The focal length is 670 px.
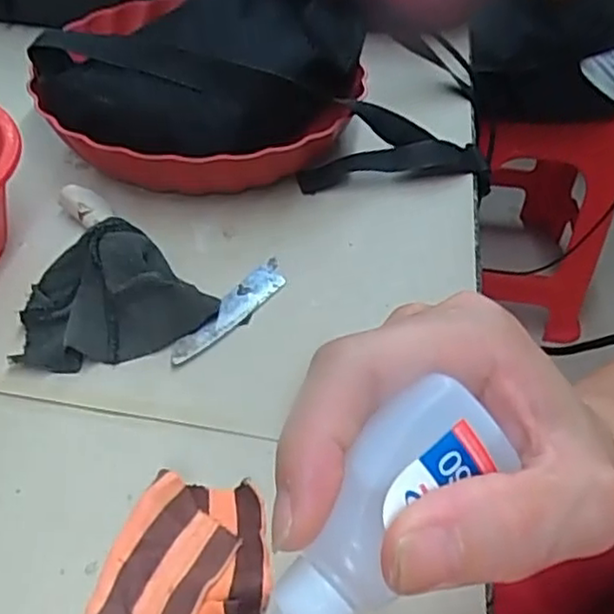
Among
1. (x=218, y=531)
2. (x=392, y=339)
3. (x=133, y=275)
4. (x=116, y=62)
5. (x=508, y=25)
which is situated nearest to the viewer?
(x=392, y=339)

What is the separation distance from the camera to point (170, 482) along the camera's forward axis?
309mm

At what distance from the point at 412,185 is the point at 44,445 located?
0.31 m

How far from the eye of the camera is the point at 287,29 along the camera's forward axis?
1.553 feet

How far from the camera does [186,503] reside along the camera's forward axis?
1.044ft

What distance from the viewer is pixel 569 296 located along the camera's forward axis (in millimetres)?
1262

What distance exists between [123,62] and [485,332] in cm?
36.7

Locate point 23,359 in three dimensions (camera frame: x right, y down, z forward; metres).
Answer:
(-0.156, 0.029, 0.370)

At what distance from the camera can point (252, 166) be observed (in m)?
0.45

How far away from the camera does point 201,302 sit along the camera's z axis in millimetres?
395

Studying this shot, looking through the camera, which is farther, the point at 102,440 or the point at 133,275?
the point at 133,275

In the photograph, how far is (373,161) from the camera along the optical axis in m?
0.50

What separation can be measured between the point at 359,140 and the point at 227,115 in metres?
0.10

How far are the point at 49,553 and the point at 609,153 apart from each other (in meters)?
1.05

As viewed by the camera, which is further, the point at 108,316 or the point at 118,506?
the point at 108,316

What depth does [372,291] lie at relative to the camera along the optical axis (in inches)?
16.76

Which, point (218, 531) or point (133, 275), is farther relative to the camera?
point (133, 275)

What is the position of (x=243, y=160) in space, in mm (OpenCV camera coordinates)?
(-41, -95, 436)

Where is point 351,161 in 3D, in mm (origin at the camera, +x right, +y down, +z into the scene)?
(33, -107, 497)

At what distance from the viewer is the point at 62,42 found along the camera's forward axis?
1.473 ft

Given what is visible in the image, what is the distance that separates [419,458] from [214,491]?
0.20m

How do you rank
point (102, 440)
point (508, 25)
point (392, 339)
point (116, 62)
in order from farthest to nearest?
point (508, 25)
point (116, 62)
point (102, 440)
point (392, 339)

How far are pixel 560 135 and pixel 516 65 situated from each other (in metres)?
0.16
